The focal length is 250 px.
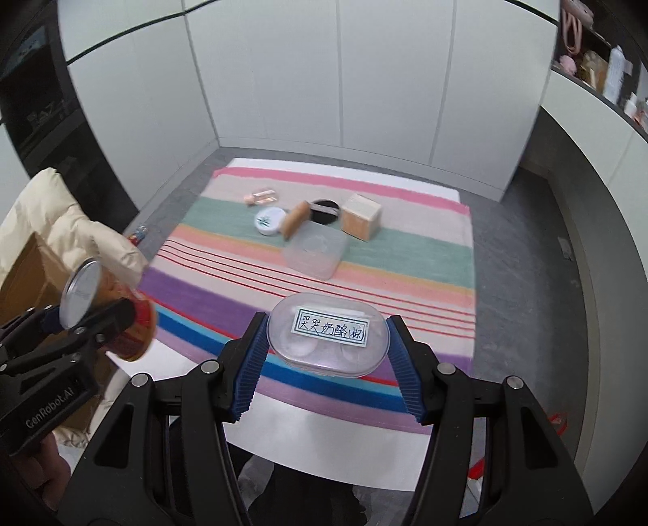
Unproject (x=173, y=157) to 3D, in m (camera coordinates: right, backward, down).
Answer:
(-0.881, -1.179, -0.570)

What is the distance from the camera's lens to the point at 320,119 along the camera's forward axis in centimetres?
113.3

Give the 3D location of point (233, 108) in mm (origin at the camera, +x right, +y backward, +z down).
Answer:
(-539, -1224, -870)

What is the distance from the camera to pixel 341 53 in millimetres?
807

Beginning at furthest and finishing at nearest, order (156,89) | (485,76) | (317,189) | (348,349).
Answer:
1. (156,89)
2. (485,76)
3. (317,189)
4. (348,349)

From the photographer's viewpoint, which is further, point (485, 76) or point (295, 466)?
point (485, 76)

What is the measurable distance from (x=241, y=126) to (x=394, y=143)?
2.995 feet

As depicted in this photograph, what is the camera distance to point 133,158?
36.31 inches

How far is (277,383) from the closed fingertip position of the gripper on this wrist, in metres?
0.200

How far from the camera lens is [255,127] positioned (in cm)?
129.8

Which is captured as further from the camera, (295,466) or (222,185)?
(222,185)

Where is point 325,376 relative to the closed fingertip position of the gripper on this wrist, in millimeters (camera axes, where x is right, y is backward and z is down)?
(-1, -150, 111)

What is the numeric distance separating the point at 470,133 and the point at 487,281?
2.116 feet

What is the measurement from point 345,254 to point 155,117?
130.8cm

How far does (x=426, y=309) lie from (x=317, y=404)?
192 mm

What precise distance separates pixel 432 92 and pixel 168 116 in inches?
52.48

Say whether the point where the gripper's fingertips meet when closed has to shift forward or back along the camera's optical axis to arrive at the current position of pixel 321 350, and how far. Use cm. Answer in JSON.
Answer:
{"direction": "back", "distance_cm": 2.1}

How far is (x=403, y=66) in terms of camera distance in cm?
76.6

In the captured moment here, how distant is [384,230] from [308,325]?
32.1 centimetres

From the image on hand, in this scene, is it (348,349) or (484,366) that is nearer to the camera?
(348,349)

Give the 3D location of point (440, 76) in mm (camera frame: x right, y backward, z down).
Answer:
(465, -735, -725)

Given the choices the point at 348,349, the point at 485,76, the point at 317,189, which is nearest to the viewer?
the point at 348,349

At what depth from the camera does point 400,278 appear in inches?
13.89

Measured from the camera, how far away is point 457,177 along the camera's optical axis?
1.093 metres

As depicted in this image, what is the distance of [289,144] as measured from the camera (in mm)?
1333

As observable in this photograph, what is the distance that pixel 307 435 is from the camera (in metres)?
0.237

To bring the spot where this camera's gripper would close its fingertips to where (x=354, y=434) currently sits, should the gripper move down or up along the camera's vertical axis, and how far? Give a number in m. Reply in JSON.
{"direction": "down", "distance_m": 0.172}
